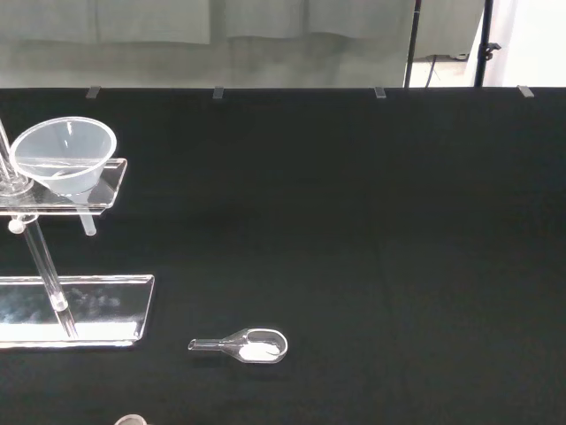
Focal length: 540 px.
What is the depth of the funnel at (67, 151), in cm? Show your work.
Actual size ≈ 8.1 cm
Opposite edges: (27, 130), (102, 170)
Size in the image = √((102 − 27)² + (170 − 130)²) = 85 px
Depth = focal length × actual size / size in the image = 540 × 8.1 / 85 = 51.5 cm
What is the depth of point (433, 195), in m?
0.807
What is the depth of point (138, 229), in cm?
73.6
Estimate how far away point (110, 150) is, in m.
0.492
